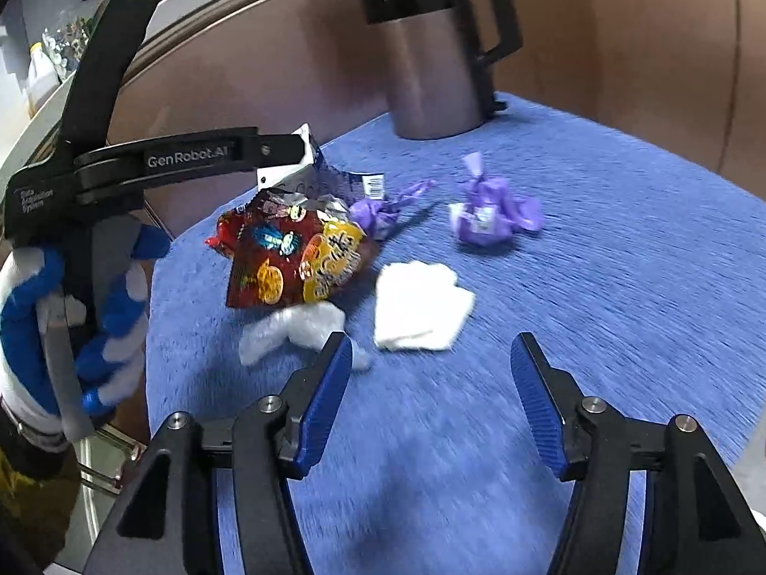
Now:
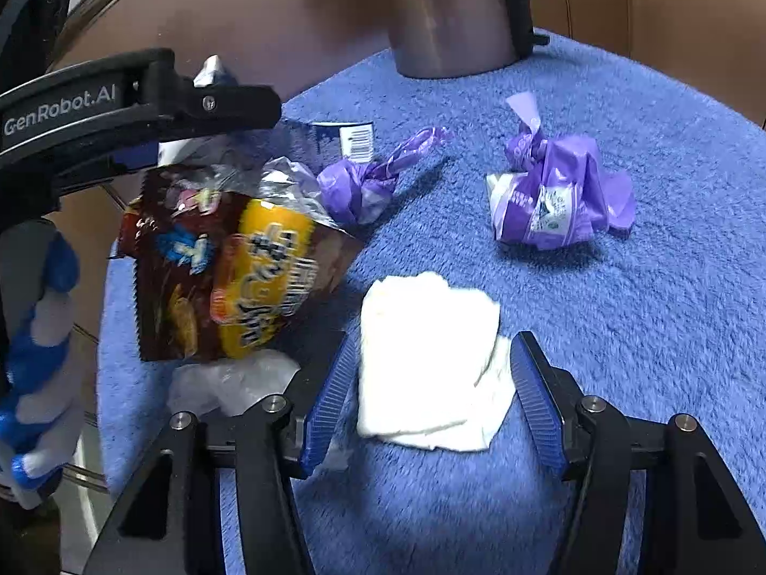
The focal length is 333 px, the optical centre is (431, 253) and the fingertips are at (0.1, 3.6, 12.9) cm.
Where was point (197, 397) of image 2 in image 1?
[267, 333]
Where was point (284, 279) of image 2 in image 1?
[344, 261]
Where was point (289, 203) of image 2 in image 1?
[345, 221]
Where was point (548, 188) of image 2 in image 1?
[480, 208]
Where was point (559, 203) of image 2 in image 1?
[486, 216]
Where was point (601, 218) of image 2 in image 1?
[513, 223]
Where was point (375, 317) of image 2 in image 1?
[386, 285]
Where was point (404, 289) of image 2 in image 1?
[402, 268]
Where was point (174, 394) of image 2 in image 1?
[246, 333]
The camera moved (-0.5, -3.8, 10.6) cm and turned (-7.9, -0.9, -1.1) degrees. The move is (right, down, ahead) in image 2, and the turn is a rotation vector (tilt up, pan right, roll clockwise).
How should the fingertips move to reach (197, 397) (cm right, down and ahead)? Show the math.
In image 1: (267, 333)
Lens distortion: too large to triangulate
Depth by eye ≈ 11.7 cm
Right of the camera ≈ -11.0 cm
Down from the camera ≈ 6.7 cm
Offset = (right, down, depth) - fingertips = (-11.0, 6.7, 11.7) - (0.1, 3.6, 12.9) = (-11.1, 3.1, -1.2) cm
If I closed now, would that point be between the fingertips? no
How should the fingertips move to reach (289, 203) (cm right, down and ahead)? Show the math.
In image 1: (345, 221)
Lens distortion: too large to triangulate
Depth by eye ≈ 12.2 cm
Right of the camera ≈ -5.6 cm
Down from the camera ≈ -2.0 cm
Offset = (right, down, depth) - fingertips = (-5.6, -2.0, 12.2) - (0.1, 3.6, 12.9) = (-5.7, -5.6, -0.7) cm
If I closed now, would that point be between the fingertips? no
